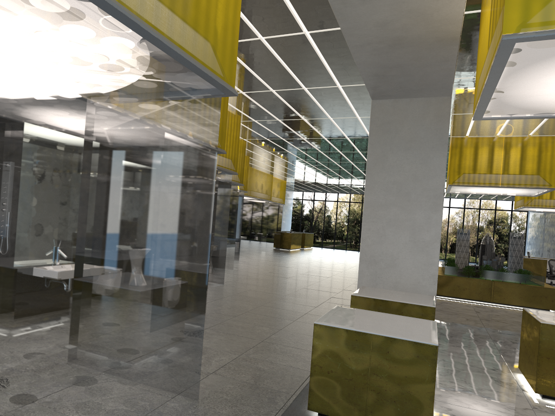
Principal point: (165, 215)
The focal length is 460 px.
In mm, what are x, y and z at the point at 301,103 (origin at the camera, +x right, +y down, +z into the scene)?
(4048, -3322, 13730)

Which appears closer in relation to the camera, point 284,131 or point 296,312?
point 296,312

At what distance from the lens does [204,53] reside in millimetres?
5011

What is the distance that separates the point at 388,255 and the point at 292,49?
512 centimetres

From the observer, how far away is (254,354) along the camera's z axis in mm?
7988

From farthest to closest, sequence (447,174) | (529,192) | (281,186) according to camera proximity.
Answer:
(281,186) → (447,174) → (529,192)

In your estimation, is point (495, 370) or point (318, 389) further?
point (495, 370)

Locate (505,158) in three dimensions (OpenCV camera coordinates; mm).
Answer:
(11793, -1959, 15995)

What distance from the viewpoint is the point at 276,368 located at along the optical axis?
7.34 meters

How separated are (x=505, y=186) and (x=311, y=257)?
17.6 metres

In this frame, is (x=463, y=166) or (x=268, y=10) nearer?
(x=268, y=10)

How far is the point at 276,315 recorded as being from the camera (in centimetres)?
1148

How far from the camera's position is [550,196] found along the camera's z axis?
78.3 feet

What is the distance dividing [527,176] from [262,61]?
11586mm

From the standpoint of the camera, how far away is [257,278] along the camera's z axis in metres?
18.7

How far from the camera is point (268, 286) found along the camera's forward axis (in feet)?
54.0

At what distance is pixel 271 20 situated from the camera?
8.25 metres

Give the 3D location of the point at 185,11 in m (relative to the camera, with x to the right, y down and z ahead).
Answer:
(0.21, -2.03, 4.60)

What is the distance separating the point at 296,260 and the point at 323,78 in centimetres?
1935

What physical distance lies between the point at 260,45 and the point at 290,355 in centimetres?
609

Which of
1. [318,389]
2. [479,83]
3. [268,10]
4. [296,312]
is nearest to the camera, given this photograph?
[318,389]

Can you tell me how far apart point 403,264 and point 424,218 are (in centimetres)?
111

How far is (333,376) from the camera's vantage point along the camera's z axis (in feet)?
17.7
